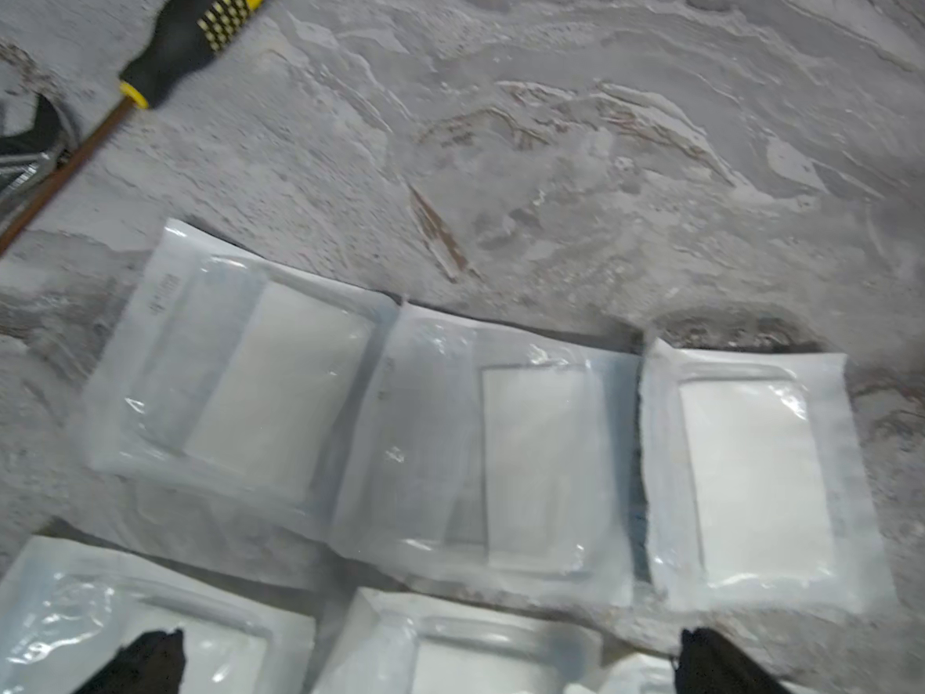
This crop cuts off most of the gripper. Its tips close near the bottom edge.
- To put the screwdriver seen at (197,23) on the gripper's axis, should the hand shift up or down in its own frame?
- Up.
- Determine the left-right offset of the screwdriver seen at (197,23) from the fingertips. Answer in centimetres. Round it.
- Left 11 centimetres.
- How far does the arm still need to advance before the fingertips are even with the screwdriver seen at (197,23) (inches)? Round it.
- 9 inches.
